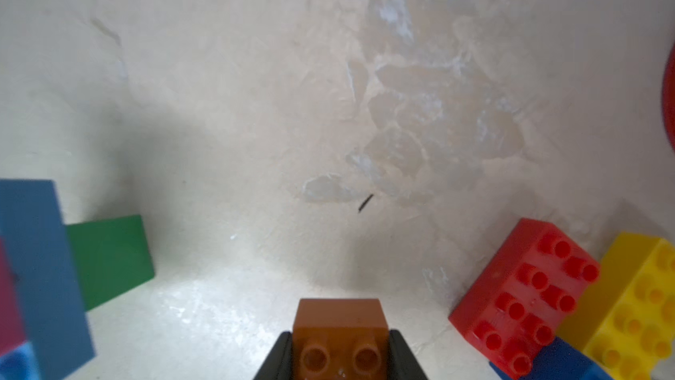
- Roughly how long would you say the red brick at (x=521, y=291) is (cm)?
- approx. 6.2 cm
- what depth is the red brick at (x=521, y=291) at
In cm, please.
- approx. 12.5 cm
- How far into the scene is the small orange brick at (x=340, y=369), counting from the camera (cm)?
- approx. 8.5 cm
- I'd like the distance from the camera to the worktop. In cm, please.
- approx. 13.8 cm
